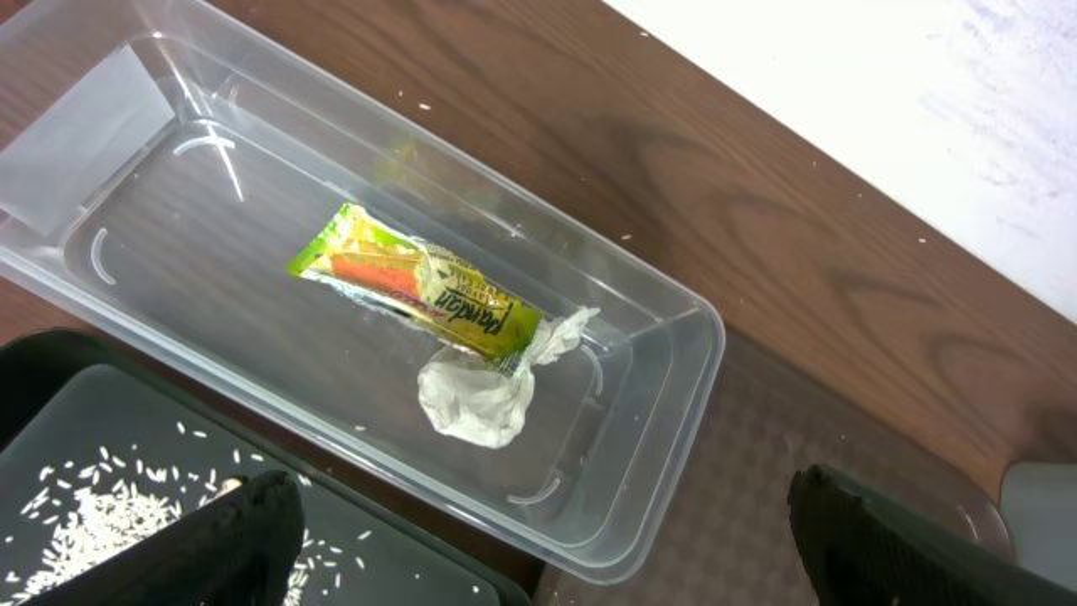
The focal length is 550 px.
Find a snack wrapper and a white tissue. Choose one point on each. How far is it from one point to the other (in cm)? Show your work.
Snack wrapper: pixel (401, 275), depth ~ 30.0 cm
White tissue: pixel (477, 401), depth ~ 28.5 cm
Gap across the image ~ 7.9 cm
Depth gap = 30.0 - 28.5 = 1.5 cm
Straight-line distance = sqrt(gap across the image**2 + depth gap**2) = sqrt(7.9**2 + 1.5**2) = 8.0 cm
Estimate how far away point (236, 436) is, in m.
0.279
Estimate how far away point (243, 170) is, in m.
0.316
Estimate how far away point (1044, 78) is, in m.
0.335
